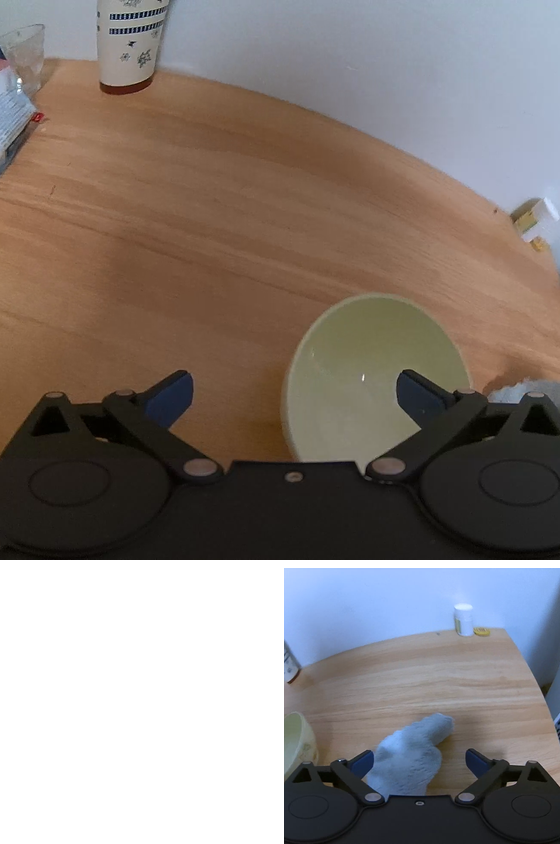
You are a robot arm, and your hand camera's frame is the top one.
What's the camera depth reading for the wooden desk at (x=210, y=207)?
Close to 24.0 cm.
What's the camera depth reading for the pale green bowl at (x=375, y=375)?
Close to 17.5 cm.
What's the camera depth reading for the surface at (x=424, y=75)?
Close to 26.7 cm.
What's the camera depth reading for the surface at (x=117, y=272)?
Close to 19.7 cm.
What's the camera depth reading for the surface at (x=457, y=437)?
Close to 6.4 cm.
